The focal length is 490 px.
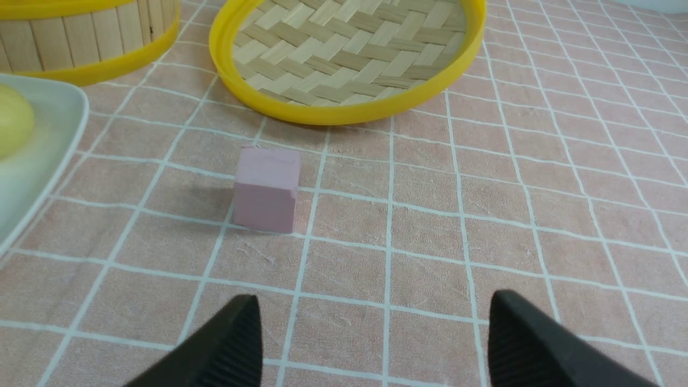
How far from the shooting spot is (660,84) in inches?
20.26

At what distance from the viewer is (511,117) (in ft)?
1.381

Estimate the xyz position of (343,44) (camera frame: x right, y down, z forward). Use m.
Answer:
(-0.009, -0.136, 0.420)

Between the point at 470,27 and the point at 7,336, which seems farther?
the point at 470,27

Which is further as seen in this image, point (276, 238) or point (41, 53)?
point (41, 53)

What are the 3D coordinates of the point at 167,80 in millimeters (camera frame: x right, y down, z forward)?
(-144, -94, 380)

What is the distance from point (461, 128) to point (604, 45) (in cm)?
28.9

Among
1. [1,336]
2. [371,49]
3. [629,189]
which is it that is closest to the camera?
[1,336]

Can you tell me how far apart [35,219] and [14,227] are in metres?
0.030

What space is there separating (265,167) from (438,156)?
0.480 feet

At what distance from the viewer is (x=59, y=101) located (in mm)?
307

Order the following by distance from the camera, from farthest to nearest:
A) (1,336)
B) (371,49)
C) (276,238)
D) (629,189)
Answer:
(371,49) → (629,189) → (276,238) → (1,336)

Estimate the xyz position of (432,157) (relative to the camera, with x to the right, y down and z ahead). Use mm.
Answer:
(59, -33, 363)

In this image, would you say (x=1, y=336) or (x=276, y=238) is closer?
(x=1, y=336)

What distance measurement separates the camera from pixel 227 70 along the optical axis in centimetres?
38.9

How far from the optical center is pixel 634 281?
0.992ft

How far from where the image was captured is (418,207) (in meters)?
0.322

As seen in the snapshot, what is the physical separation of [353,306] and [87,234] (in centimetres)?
14.9

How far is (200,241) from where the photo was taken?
27.5 centimetres

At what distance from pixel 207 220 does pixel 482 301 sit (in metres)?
0.165

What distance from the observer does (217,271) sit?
0.262 metres

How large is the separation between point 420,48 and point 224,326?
1.109ft

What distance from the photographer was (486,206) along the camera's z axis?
13.08 inches
